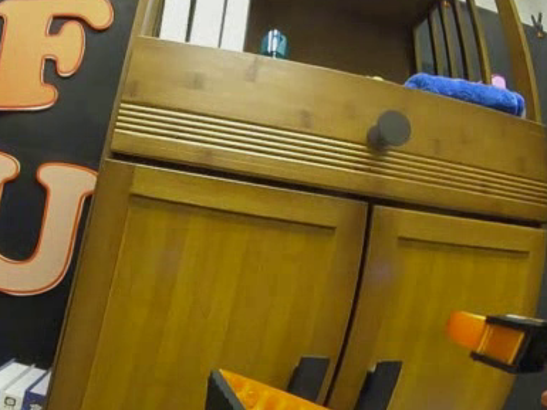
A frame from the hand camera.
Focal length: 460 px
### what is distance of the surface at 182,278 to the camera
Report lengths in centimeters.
about 43.6 centimeters

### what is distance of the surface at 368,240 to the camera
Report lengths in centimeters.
about 49.3 centimeters

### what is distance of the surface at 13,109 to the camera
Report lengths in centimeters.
about 79.9 centimeters

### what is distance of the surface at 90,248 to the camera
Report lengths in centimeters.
about 41.0 centimeters

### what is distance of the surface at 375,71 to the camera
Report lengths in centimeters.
about 95.3 centimeters

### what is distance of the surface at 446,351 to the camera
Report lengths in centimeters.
about 51.1 centimeters

